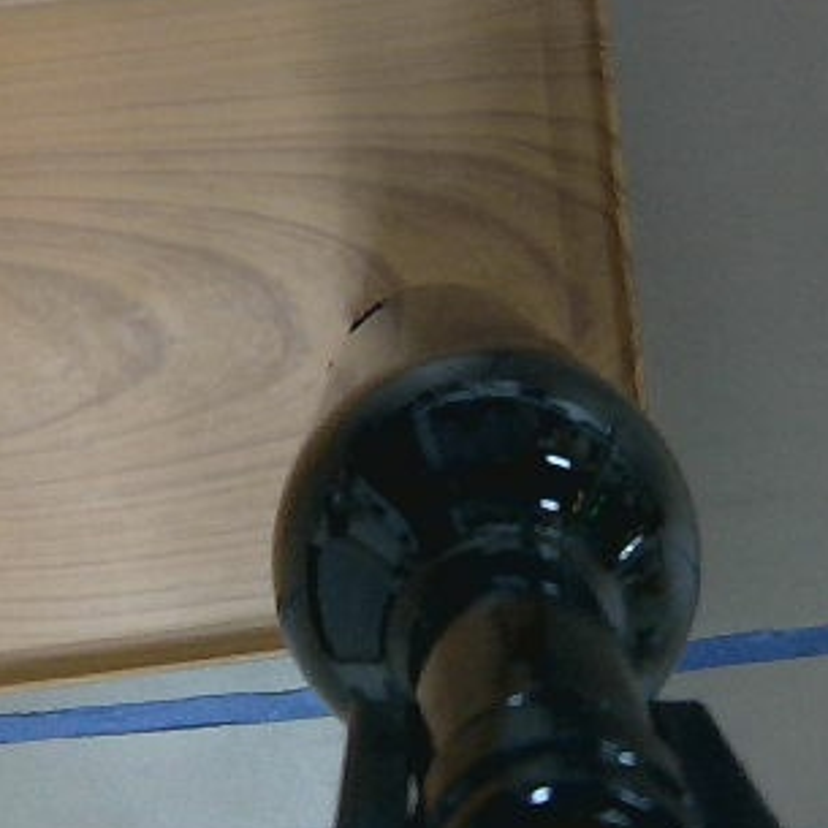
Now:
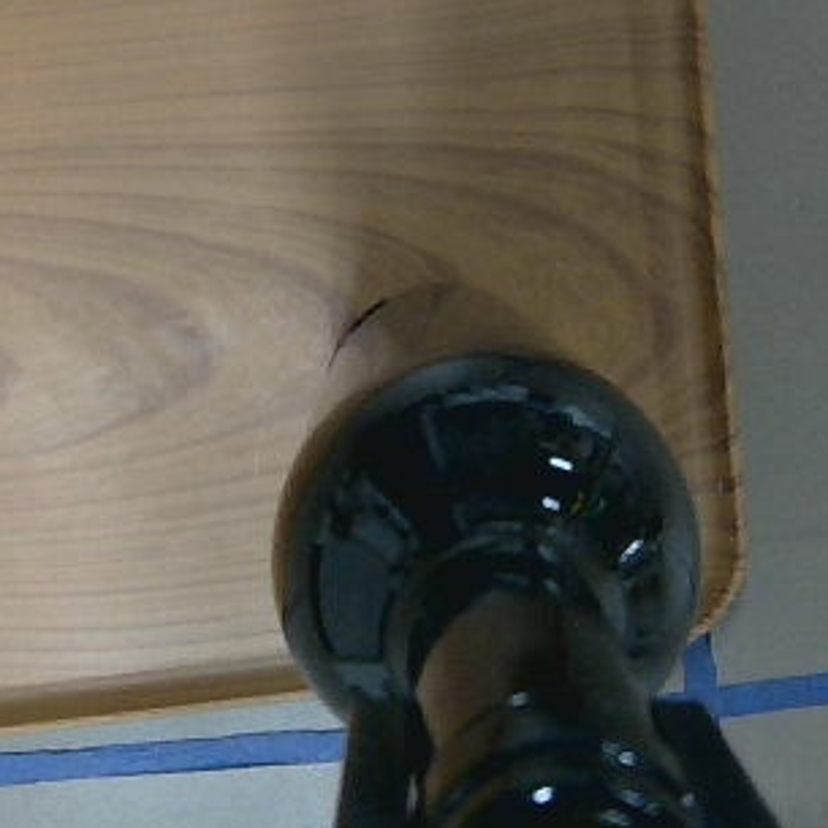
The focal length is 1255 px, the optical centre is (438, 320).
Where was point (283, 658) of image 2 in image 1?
[239, 627]
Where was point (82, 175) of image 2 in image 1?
[42, 180]
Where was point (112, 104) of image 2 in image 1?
[68, 116]
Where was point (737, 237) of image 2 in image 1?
[645, 229]
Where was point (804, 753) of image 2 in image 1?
[722, 709]
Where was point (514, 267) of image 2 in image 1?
[439, 259]
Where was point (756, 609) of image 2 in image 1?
hidden
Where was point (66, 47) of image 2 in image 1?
[25, 64]
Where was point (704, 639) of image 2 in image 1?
hidden
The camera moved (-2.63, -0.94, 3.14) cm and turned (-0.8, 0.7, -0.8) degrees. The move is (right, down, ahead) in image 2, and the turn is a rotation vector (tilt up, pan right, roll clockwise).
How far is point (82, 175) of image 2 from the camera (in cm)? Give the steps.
In image 1: (42, 180)
Lens distortion: small
With the camera's turn undone = (42, 180) rotated by (0.8, -0.7, 0.8) degrees = (27, 156)
Shift in x = 27 - 82 = -55 px
Pixels from centre = 27 - 438 = -411 px
Depth = (focal length * move right - pixels from centre * move ahead) / shift = (1255 * (-2.63) - (-411) * 3.14) / (-55) = (-3300.65 - (-1290.54)) / (-55) = -2010.11 / (-55) = 36.5 cm
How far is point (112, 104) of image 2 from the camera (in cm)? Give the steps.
In image 1: (68, 116)
Lens distortion: small
With the camera's turn undone = (68, 116) rotated by (0.8, -0.7, 0.8) degrees = (53, 92)
Shift in x = 53 - 112 = -59 px
Pixels from centre = 53 - 438 = -385 px
Depth = (focal length * move right - pixels from centre * move ahead) / shift = (1255 * (-2.63) - (-385) * 3.14) / (-59) = (-3300.65 - (-1208.9)) / (-59) = -2091.75 / (-59) = 35.5 cm
